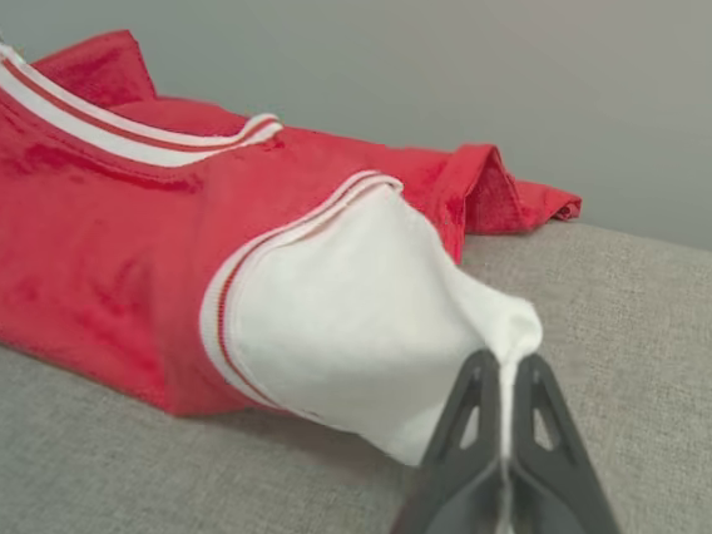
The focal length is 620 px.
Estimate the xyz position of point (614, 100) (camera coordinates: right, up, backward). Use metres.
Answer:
(0.192, 0.125, -0.441)

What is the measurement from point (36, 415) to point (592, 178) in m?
0.418

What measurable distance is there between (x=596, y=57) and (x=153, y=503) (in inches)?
15.62

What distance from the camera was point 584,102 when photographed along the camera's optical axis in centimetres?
45.4

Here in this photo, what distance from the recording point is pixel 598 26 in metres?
0.416

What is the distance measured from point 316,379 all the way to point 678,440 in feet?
0.447

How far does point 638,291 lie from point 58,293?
23.9cm

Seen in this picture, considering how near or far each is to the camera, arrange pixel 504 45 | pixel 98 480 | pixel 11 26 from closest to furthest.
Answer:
pixel 98 480
pixel 504 45
pixel 11 26

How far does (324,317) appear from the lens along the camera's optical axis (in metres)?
0.140

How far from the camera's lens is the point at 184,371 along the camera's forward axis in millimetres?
210

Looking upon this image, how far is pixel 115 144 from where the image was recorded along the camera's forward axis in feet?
0.937

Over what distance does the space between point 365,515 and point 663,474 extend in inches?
3.92

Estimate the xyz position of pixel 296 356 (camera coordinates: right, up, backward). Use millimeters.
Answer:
(-13, -21, -147)

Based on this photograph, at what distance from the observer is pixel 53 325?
253 mm

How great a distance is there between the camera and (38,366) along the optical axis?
0.815ft

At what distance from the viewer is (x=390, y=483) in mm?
196

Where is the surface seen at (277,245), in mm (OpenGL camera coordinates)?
(-19, 5, -165)

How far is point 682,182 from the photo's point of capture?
45.0 centimetres

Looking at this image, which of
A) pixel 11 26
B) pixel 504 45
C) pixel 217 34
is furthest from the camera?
pixel 11 26

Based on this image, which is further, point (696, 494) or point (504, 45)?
point (504, 45)

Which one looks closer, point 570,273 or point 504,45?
point 570,273

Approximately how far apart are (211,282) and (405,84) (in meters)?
0.393
